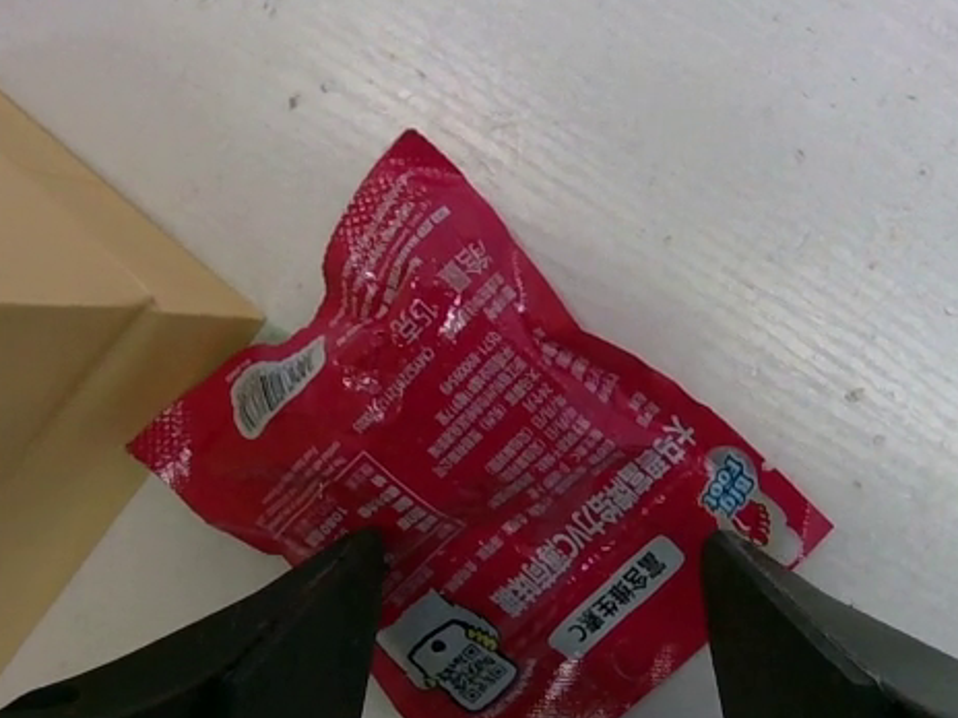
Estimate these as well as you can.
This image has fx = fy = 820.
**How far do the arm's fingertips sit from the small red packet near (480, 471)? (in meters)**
0.020 meters

